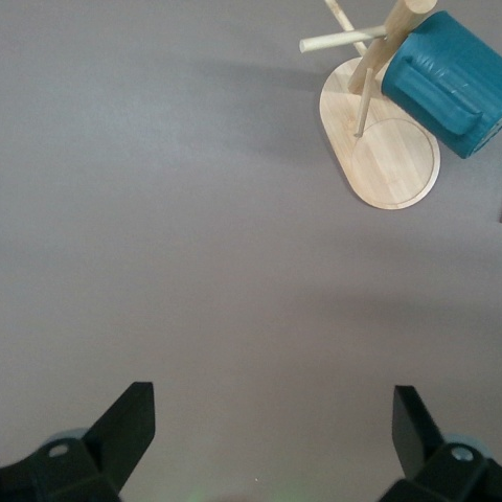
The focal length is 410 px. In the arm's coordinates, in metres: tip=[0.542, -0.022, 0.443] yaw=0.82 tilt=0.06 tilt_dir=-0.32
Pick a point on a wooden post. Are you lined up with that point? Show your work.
Wooden post: at (405, 25)
Where the gripper would land: (285, 253)
Gap right in the picture ~ 0.101 m
Gap up in the picture ~ 0.213 m
Picture right, in the arm's axes = (cos(yaw), sin(yaw)) = (cos(0.82), sin(0.82)) = (0.682, 0.731)
Picture up, in the arm's axes = (-sin(yaw), cos(yaw)) = (-0.731, 0.682)
Move = gap right * picture right + gap up * picture up = 0.101 * (0.682, 0.731) + 0.213 * (-0.731, 0.682) = (-0.087, 0.219) m
New position = tip + move = (0.542, -0.022) + (-0.087, 0.219) = (0.455, 0.197) m
Distance to move = sqrt((-0.087)**2 + 0.219**2) = 0.236 m
Lined up (within 0.02 m)? 0.236 >= 0.02, so no
